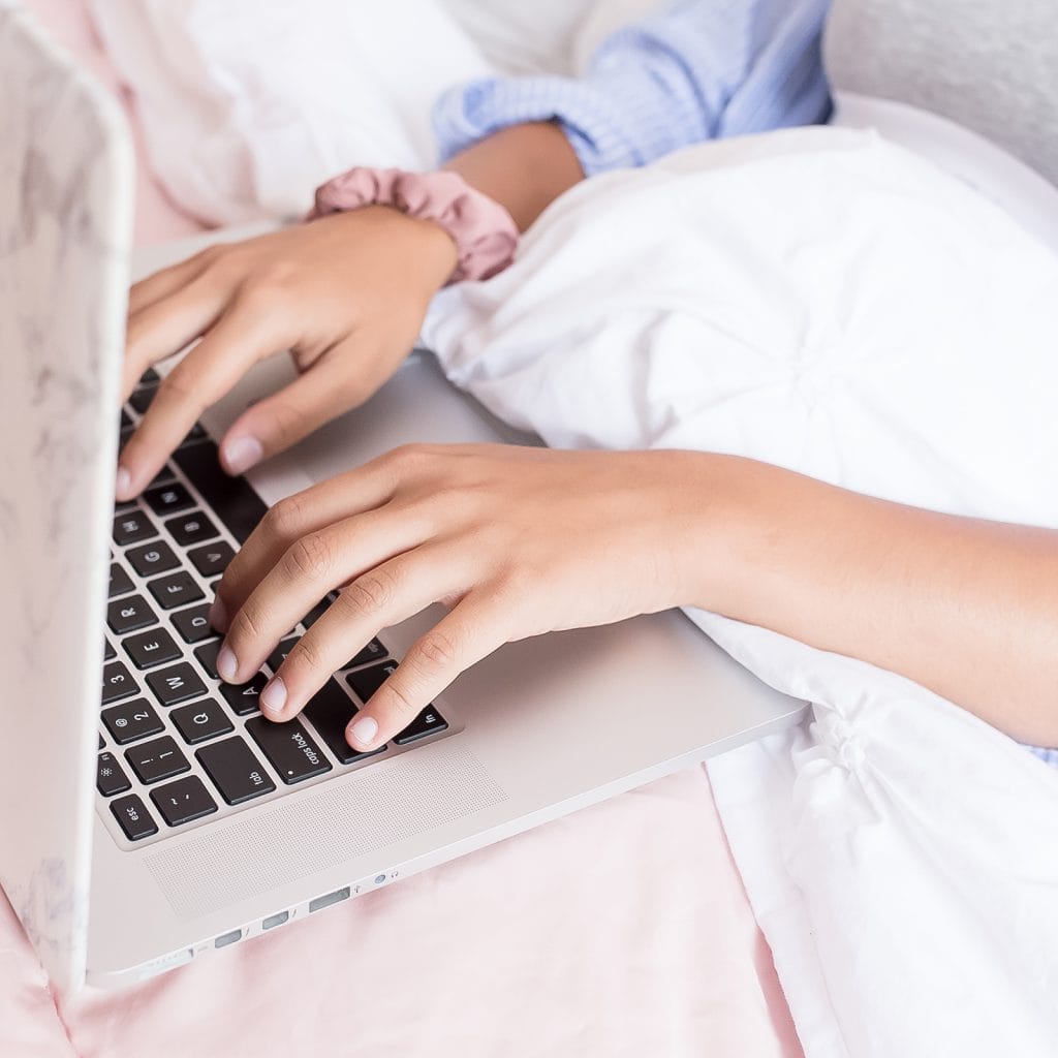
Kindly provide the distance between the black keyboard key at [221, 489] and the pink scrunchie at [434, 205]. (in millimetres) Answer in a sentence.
They're about 177 millimetres apart.
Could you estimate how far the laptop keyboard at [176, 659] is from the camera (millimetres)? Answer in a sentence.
I'd estimate 691 millimetres.
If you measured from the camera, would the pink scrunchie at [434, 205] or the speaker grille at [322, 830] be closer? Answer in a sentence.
The speaker grille sits closer.
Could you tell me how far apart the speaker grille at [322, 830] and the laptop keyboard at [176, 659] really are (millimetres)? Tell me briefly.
approx 96 millimetres
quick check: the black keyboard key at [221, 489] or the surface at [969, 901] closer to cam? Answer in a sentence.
It's the surface at [969, 901].
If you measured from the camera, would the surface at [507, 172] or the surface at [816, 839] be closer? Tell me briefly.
The surface at [816, 839], it seems.
